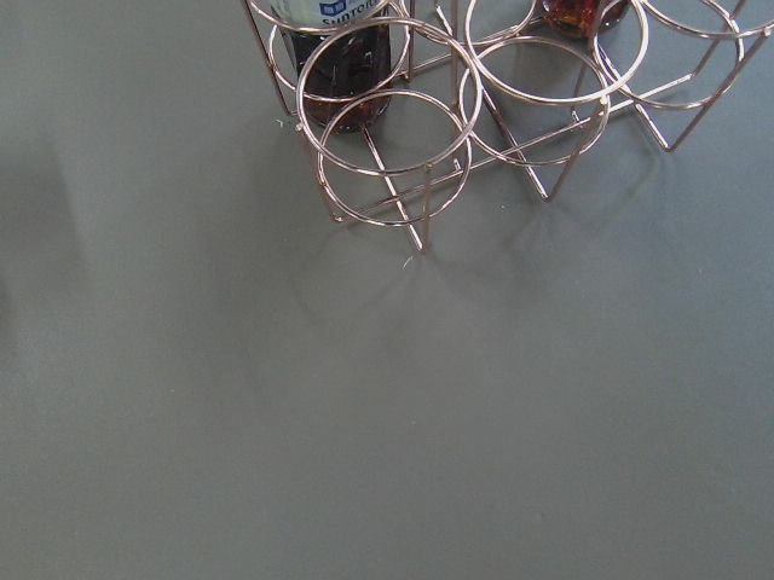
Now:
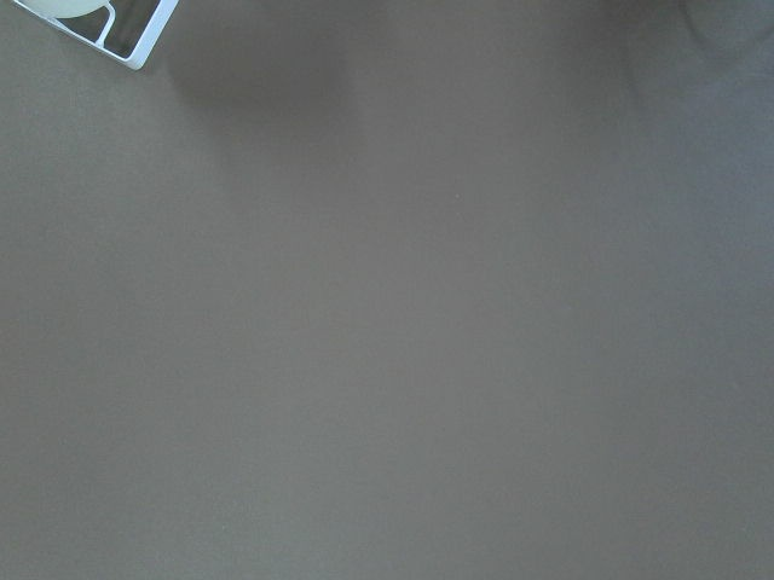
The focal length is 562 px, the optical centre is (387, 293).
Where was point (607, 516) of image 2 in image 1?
out of view
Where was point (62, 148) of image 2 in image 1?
out of view
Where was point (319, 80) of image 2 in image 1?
out of view
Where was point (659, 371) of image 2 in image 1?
out of view
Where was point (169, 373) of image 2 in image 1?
out of view
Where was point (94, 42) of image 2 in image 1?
out of view
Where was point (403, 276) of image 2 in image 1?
out of view
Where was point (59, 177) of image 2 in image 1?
out of view
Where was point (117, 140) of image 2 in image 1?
out of view
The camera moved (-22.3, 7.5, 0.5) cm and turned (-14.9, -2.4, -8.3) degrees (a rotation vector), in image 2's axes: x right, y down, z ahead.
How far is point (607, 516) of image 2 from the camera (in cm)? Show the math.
Same point in image 1: out of view, so can't triangulate
Estimated depth ≈ 34.3 cm
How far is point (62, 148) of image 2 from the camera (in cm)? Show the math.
Same point in image 1: out of view, so can't triangulate
Estimated depth ≈ 37.5 cm
